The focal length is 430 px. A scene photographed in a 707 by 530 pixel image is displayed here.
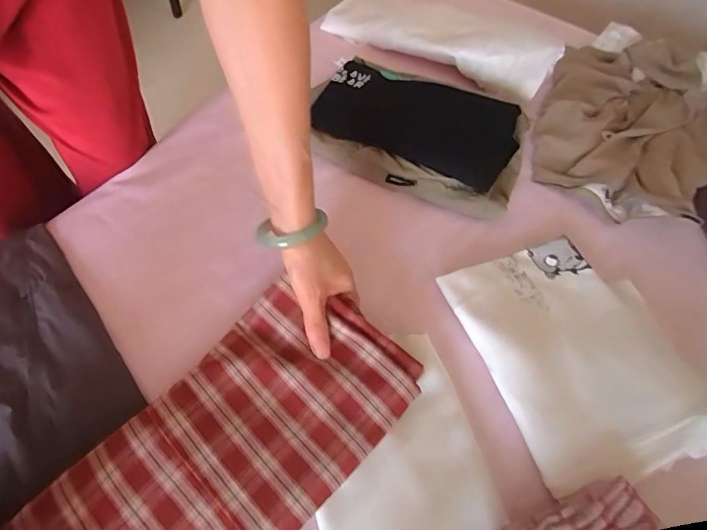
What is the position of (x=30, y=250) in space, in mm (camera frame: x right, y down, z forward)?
(-356, -16, 443)

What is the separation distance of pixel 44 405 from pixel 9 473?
5.8cm

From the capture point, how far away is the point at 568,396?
42.3 cm

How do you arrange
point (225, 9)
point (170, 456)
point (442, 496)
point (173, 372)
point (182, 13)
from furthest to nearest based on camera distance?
point (182, 13) → point (173, 372) → point (442, 496) → point (170, 456) → point (225, 9)

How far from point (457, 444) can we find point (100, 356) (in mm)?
344

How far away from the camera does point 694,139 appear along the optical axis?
24.58 inches

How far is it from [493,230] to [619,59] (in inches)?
16.21

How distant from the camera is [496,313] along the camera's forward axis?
0.459m

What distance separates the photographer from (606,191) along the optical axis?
1.812ft

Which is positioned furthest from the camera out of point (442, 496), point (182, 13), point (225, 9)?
point (182, 13)

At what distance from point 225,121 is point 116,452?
1.431 ft

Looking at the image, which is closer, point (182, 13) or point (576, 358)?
point (576, 358)

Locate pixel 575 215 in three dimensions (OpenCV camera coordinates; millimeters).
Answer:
(261, -60, 546)

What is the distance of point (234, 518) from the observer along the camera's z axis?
0.324 m

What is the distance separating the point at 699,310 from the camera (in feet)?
1.643

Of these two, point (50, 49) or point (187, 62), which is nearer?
point (50, 49)

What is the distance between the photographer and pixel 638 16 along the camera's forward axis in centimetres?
106.2

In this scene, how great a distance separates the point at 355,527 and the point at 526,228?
0.370 metres

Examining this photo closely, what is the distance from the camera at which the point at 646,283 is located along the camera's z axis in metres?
0.507

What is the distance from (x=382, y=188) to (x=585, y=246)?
0.780ft

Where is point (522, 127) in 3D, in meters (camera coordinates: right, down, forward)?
(0.214, -0.176, 0.580)

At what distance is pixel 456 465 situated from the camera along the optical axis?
0.391m

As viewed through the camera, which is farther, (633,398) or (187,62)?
(187,62)
